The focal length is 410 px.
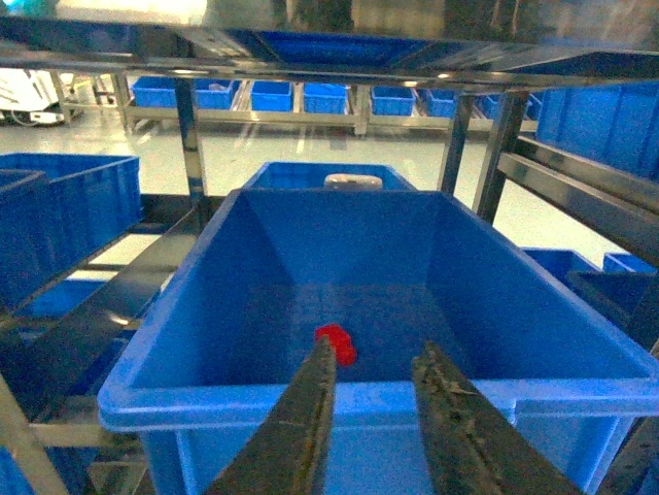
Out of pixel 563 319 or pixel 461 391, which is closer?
pixel 461 391

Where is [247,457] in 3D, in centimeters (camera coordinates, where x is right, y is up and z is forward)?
(-1.4, -3.1, 6.3)

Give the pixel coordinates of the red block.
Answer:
[338, 344]

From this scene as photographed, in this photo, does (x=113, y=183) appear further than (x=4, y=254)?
Yes

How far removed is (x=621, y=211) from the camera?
59.9cm

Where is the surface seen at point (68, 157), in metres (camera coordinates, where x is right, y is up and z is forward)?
(-0.681, 0.249, 1.037)

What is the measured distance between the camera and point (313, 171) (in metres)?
1.059

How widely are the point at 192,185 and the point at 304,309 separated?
22.02 inches

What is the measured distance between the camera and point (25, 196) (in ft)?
1.998

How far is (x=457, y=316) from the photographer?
0.585 metres

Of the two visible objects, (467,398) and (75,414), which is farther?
(75,414)

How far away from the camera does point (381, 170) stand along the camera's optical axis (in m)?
1.049

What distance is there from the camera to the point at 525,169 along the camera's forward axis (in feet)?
2.837

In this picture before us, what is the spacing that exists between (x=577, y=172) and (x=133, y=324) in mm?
822

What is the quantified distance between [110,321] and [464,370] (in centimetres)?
51.0

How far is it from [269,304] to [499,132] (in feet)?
2.210

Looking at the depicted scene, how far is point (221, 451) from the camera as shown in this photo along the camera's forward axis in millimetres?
244

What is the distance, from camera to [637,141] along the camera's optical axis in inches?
29.32
